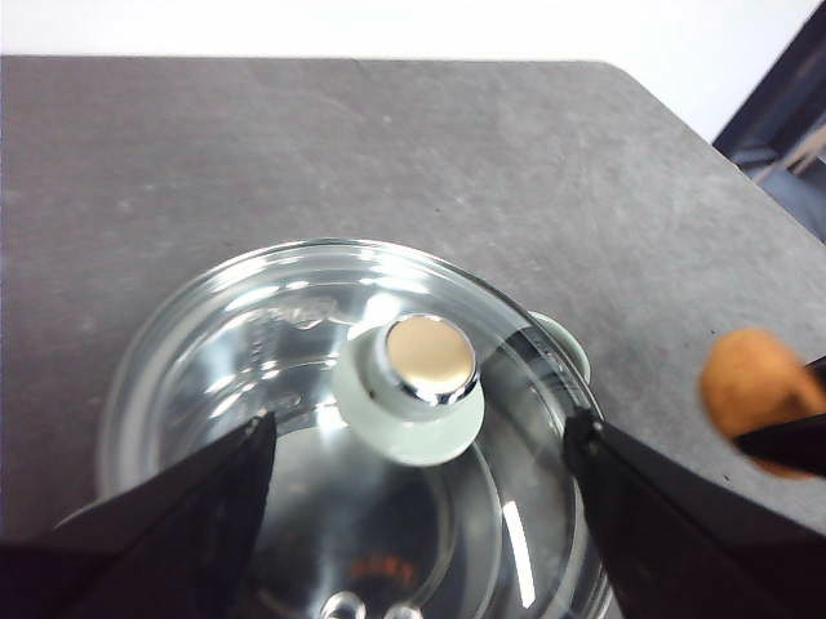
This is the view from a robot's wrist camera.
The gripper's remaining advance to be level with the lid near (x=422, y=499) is 19 centimetres.
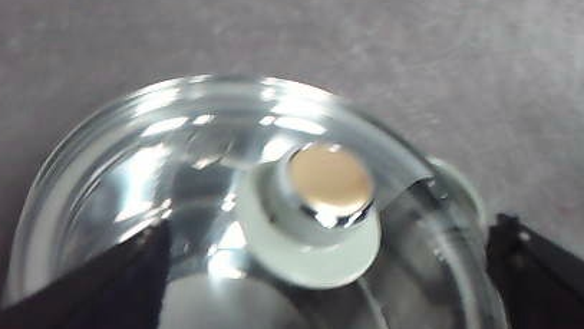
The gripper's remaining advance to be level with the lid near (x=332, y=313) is 23 centimetres.
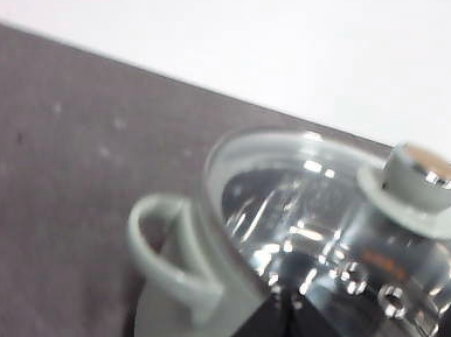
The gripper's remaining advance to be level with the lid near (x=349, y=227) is 27 centimetres.
